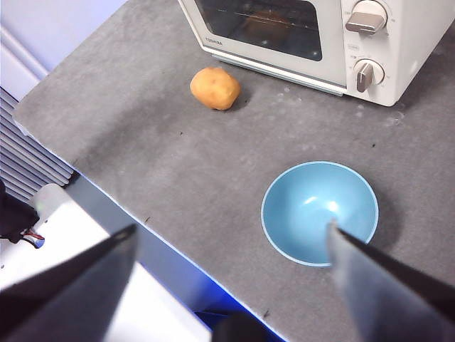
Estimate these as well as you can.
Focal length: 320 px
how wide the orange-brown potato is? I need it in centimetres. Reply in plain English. It measures about 8.1 centimeters.
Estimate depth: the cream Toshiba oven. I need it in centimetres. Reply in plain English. 41.0 centimeters or so.
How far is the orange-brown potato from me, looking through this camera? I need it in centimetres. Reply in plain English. Maybe 49.7 centimeters.
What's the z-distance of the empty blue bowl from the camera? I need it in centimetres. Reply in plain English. Maybe 39.7 centimeters.
